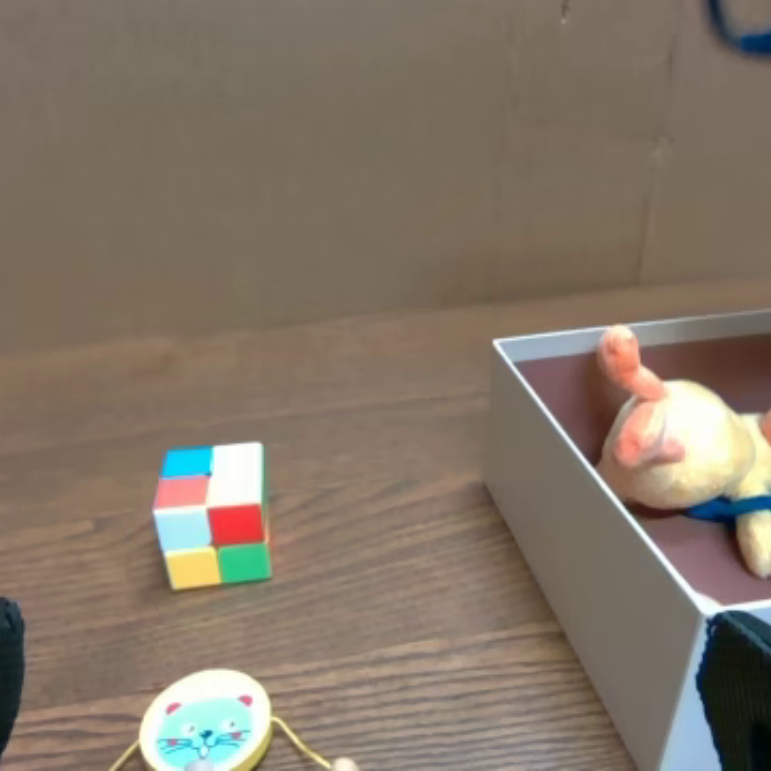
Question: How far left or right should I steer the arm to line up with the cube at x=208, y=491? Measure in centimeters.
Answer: left 7.3 cm

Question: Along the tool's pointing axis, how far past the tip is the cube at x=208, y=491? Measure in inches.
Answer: around 7.8 in

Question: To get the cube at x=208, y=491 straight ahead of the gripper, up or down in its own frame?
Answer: down

